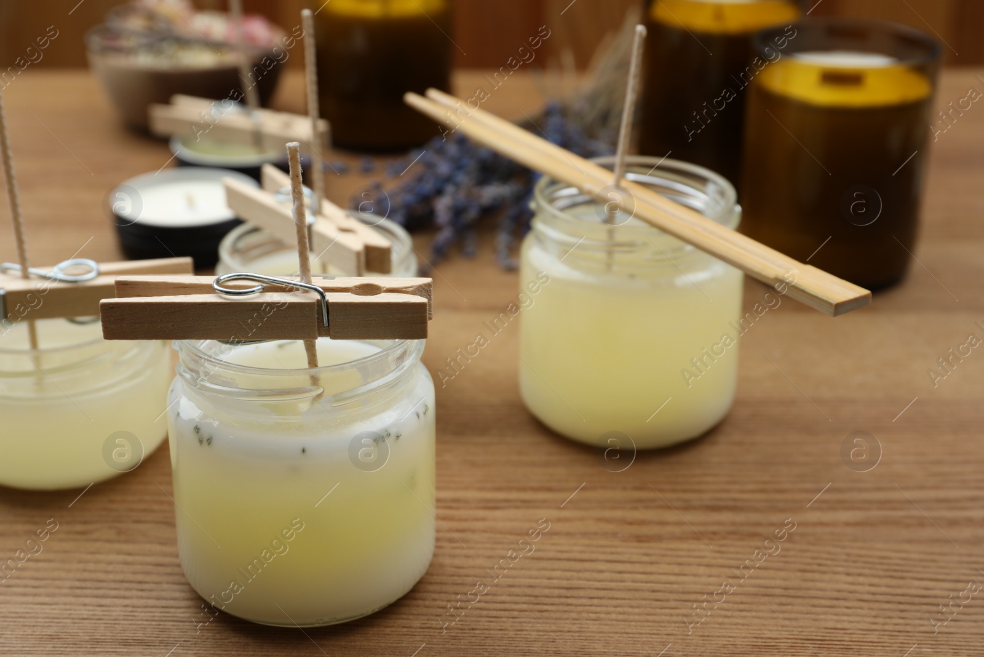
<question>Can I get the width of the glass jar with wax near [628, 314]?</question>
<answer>~5.9cm</answer>
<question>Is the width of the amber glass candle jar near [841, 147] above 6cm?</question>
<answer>yes</answer>
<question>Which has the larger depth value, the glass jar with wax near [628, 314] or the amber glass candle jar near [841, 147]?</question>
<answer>the amber glass candle jar</answer>
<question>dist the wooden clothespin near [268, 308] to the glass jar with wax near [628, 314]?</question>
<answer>~11.2cm</answer>
